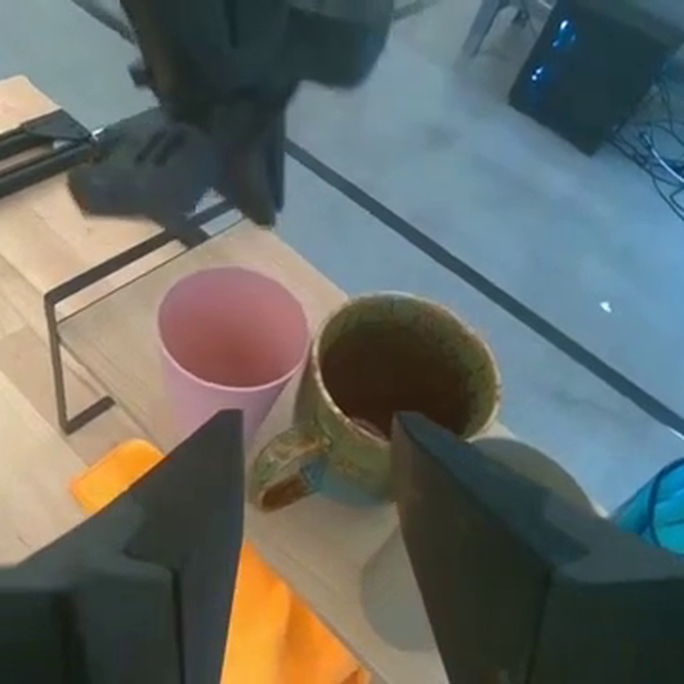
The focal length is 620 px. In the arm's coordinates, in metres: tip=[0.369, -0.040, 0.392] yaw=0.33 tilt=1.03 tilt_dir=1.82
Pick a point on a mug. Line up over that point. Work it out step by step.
Mug: pixel (399, 360)
Going straight down, the gripper lands: below the picture
Gap right in the picture ≈ 0.094 m
Gap up in the picture ≈ 0.172 m
Picture right, in the arm's axes = (cos(yaw), sin(yaw)) = (cos(0.33), sin(0.33)) = (0.946, 0.324)
Picture up, in the arm's axes = (-sin(yaw), cos(yaw)) = (-0.324, 0.946)
Move = gap right * picture right + gap up * picture up = 0.094 * (0.946, 0.324) + 0.172 * (-0.324, 0.946) = (0.033, 0.193) m
Goal = tip + move = (0.369, -0.040) + (0.033, 0.193) = (0.402, 0.153) m
Length of the move = sqrt(0.033^2 + 0.193^2) = 0.196 m
Lined up before moving (within 0.02 m)? 0.196 >= 0.02, so no
